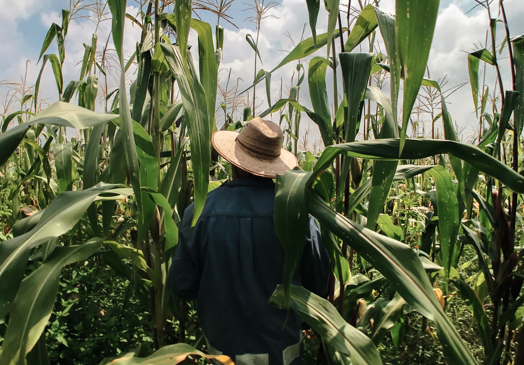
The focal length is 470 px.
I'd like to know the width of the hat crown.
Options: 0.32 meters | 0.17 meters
0.17 meters
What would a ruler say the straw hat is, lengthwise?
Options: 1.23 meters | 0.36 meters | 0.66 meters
0.36 meters
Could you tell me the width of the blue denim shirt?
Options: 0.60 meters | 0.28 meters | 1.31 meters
0.60 meters
